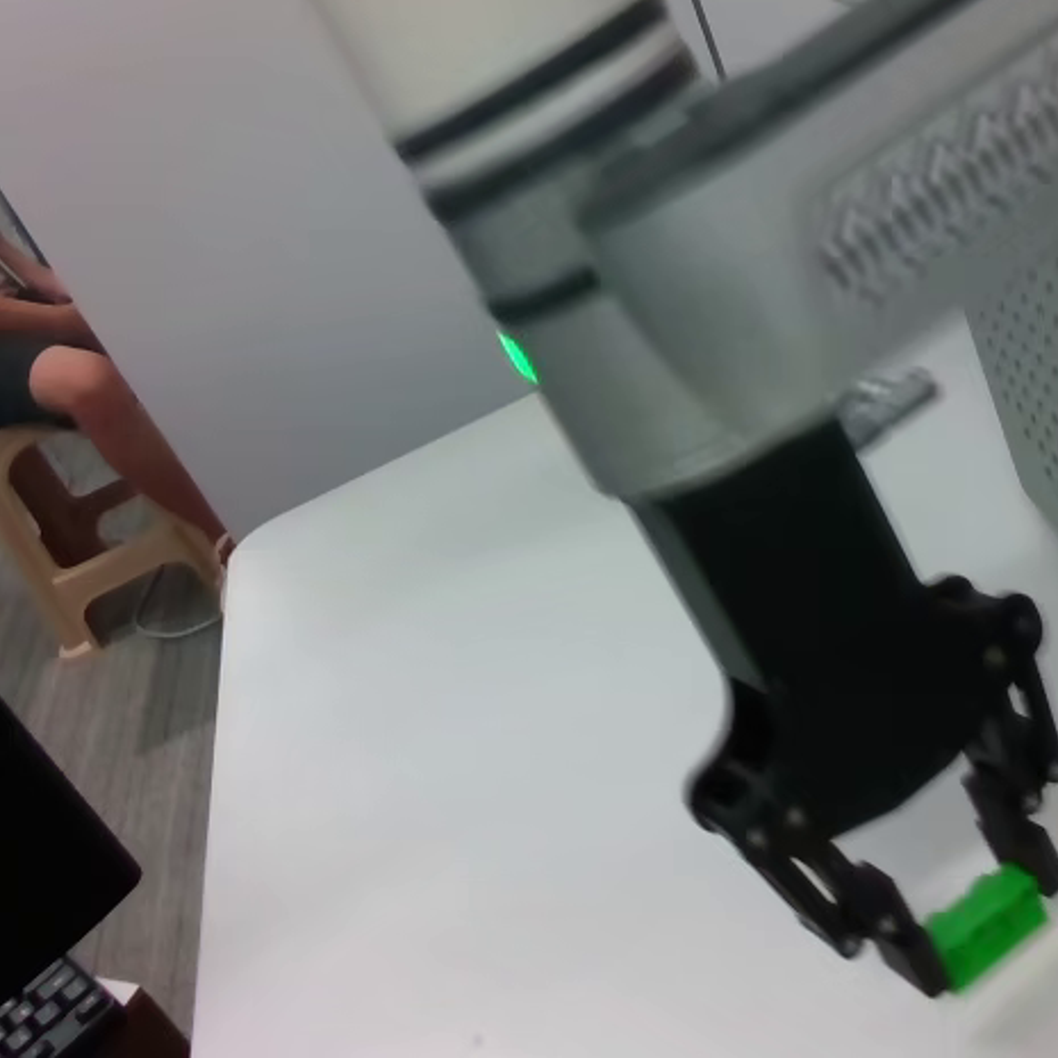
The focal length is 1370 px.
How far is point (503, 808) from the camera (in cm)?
47.6
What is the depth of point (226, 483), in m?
0.86
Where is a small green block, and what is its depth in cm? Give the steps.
Position in the image: (993, 924)
Opposite edges: (940, 959), (1035, 886)
Apparent size = √((1035 - 940)² + (959 - 886)²) = 120 px
Actual size ≈ 2.9 cm
Depth = focal length × actual size / apparent size = 1370 × 2.9 / 120 = 33.1 cm
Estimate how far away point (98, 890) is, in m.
0.71
